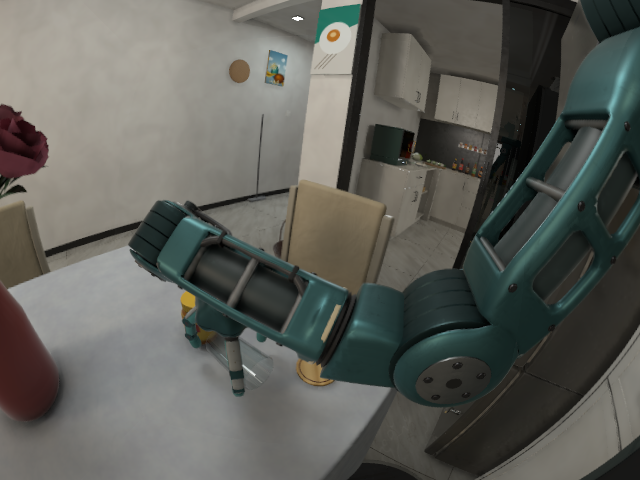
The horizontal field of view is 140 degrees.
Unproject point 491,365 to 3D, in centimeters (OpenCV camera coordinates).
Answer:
(10.8, 7.9, 12.6)

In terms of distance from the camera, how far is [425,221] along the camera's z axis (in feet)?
12.721

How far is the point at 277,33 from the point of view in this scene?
2.815 m

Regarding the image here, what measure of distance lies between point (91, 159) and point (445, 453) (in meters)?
3.342

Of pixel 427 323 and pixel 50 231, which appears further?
pixel 50 231

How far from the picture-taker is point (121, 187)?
2125 mm

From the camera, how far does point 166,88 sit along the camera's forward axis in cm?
209.4

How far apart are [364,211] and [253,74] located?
3113mm

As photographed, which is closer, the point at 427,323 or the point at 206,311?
the point at 427,323

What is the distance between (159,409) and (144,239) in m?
0.305

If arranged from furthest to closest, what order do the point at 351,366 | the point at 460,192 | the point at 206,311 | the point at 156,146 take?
the point at 460,192 → the point at 156,146 → the point at 206,311 → the point at 351,366

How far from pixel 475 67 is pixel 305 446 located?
13.844 ft

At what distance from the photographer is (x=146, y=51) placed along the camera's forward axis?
5.620 feet

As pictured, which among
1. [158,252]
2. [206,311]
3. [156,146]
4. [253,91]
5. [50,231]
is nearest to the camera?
[158,252]

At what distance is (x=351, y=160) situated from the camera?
2.034 meters

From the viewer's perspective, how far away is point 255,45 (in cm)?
267.0

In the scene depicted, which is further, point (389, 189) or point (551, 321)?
point (389, 189)

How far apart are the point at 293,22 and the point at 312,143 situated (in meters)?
2.080

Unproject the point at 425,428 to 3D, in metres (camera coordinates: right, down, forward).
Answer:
(0.509, 0.910, 0.958)

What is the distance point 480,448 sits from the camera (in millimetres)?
632

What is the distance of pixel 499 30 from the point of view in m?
1.439

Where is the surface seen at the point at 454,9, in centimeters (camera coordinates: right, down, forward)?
(116.1, -198.9, 140.8)

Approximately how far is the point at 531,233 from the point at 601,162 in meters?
0.062
